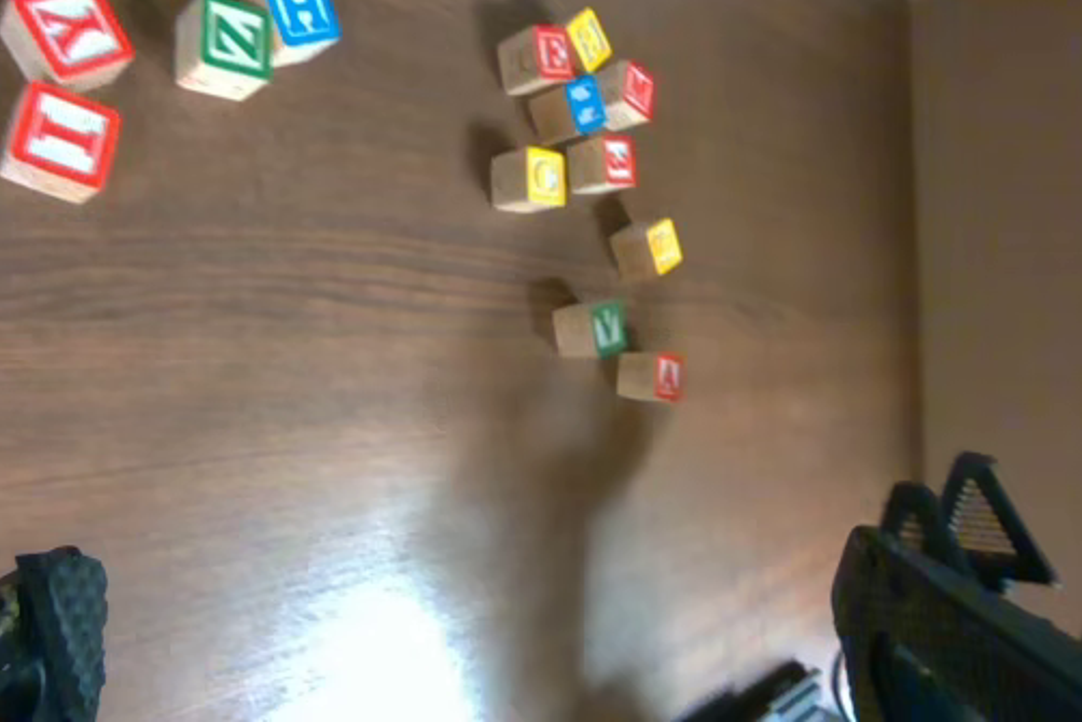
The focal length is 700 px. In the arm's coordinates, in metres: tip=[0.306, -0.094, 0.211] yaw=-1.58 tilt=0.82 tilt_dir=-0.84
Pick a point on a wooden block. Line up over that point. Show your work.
Wooden block: pixel (65, 128)
Going straight down, the gripper lands at: (84, 445)
Gap right in the image ≈ -0.017 m
Gap up in the image ≈ 0.115 m
Image right, in the arm's axes = (cos(yaw), sin(yaw)) = (cos(-1.58), sin(-1.58)) = (-0.009, -1.000)
Image up, in the arm's axes = (-sin(yaw), cos(yaw)) = (1.000, -0.009)
Move = gap right × image right + gap up × image up = -0.017 × (-0.009, -1.000) + 0.115 × (1.000, -0.009) = (0.115, 0.016) m
Goal = tip + move = (0.306, -0.094) + (0.115, 0.016) = (0.421, -0.078) m
Distance to move = √(0.115² + 0.016²) = 0.116 m
Lined up already (within 0.02 m)? 0.116 ≥ 0.02, so no
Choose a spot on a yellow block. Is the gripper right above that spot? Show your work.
Yellow block: pixel (587, 33)
Going straight down, the gripper lands at: (84, 445)
Gap right in the image ≈ 0.263 m
Gap up in the image ≈ 0.239 m
Image right, in the arm's axes = (cos(yaw), sin(yaw)) = (cos(-1.58), sin(-1.58)) = (-0.009, -1.000)
Image up, in the arm's axes = (-sin(yaw), cos(yaw)) = (1.000, -0.009)
Move = gap right × image right + gap up × image up = 0.263 × (-0.009, -1.000) + 0.239 × (1.000, -0.009) = (0.237, -0.265) m
Goal = tip + move = (0.306, -0.094) + (0.237, -0.265) = (0.543, -0.359) m
Distance to move = √(0.237² + (-0.265)²) = 0.356 m
Lined up (within 0.02 m)? 0.356 ≥ 0.02, so no
